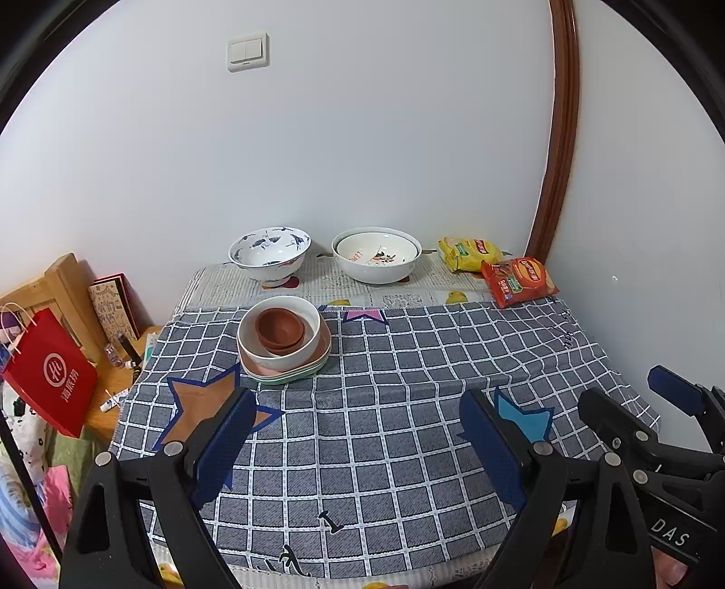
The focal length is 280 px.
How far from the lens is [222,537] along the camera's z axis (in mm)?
213

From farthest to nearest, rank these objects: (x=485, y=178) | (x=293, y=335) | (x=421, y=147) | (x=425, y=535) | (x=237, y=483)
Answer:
(x=485, y=178) → (x=421, y=147) → (x=293, y=335) → (x=237, y=483) → (x=425, y=535)

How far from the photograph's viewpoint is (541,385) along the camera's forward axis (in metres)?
0.385

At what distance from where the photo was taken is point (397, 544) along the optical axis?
225 millimetres

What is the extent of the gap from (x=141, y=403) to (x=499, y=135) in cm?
95.1

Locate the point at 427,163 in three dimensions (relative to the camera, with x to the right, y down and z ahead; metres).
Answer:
(0.167, -0.367, 0.590)

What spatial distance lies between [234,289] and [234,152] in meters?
0.319

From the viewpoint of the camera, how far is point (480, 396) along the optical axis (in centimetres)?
10.2

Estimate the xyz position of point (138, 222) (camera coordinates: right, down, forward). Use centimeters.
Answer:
(-59.2, -25.0, 54.7)

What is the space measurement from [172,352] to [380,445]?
0.389 m

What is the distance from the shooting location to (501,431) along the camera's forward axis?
0.081m

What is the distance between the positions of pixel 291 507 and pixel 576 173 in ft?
3.142

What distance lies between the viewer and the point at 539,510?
46 millimetres

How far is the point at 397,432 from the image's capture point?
0.341 metres

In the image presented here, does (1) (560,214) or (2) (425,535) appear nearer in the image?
(2) (425,535)

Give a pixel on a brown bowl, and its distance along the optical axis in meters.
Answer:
(279, 327), 0.419 meters

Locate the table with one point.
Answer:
(408, 453)

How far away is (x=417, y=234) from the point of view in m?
0.708

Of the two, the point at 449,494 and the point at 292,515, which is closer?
the point at 292,515

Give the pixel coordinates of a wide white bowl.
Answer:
(376, 253)

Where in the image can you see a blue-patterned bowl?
(269,254)
